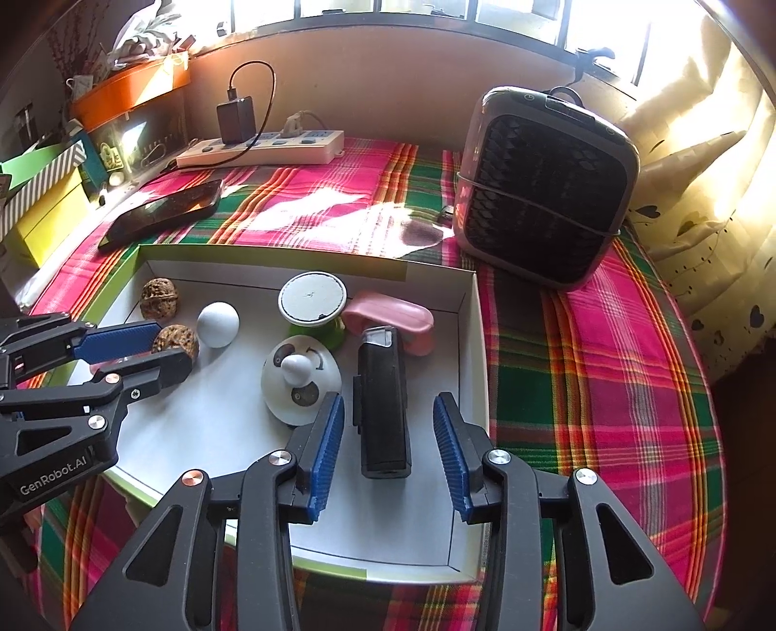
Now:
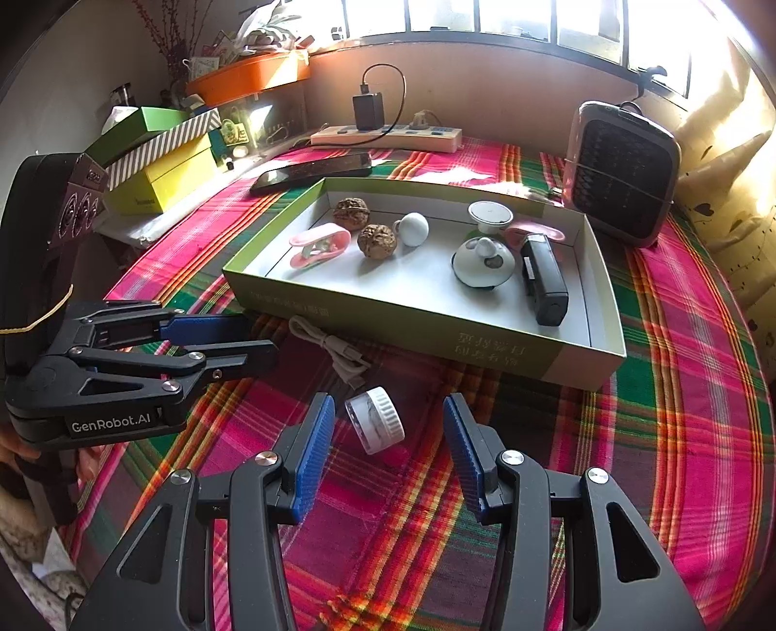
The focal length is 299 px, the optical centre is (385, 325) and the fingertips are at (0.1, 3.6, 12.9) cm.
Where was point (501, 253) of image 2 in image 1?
[317, 378]
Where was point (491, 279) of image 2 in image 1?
[302, 417]
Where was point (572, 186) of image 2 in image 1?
[465, 214]
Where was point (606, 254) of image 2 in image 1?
[511, 313]
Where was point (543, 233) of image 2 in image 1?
[393, 324]
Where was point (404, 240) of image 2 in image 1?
[207, 343]
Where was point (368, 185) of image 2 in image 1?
[187, 252]
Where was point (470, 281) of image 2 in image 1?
[280, 414]
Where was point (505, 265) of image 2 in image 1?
[322, 398]
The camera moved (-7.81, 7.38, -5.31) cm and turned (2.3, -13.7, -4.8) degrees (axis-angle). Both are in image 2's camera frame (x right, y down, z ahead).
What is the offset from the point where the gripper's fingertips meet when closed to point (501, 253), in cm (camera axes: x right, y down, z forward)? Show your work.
Same point in image 1: (317, 378)
Lens distortion: small
Without the rotation = (317, 378) rotated by (-2.3, 13.7, 4.8) degrees = (385, 386)
Disparity in y = 386 − 253 = 133 px
Pixels from centre = 386 − 325 = 61 px
Depth = (focal length × move down − pixels from centre × move ahead) ÷ disparity = (299 × 7.38 − 61 × (-5.31)) ÷ 133 = (2206.62 − (-323.91)) ÷ 133 = 2530.53 ÷ 133 = 19.0 cm
Right of the camera ≈ 7.9 cm
Down from the camera ≈ -4.9 cm
From the fingertips = (right, down, depth) − fingertips = (7.9, -4.9, 19.0) − (0.1, 3.6, 12.9) = (7.8, -8.5, 6.1) cm
Between the fingers? no
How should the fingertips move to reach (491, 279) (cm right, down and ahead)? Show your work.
Same point in image 1: (302, 417)
Lens distortion: small
Without the rotation = (302, 417) rotated by (-2.3, 13.7, 4.8) degrees = (367, 422)
Disparity in y = 422 − 279 = 143 px
Pixels from centre = 422 − 325 = 97 px
Depth = (focal length × move down − pixels from centre × move ahead) ÷ disparity = (299 × 7.38 − 97 × (-5.31)) ÷ 143 = (2206.62 − (-515.07)) ÷ 143 = 2721.69 ÷ 143 = 19.0 cm
Right of the camera ≈ 7.1 cm
Down from the camera ≈ -3.1 cm
From the fingertips = (right, down, depth) − fingertips = (7.1, -3.1, 19.0) − (0.1, 3.6, 12.9) = (7.0, -6.7, 6.1) cm
Between the fingers? no
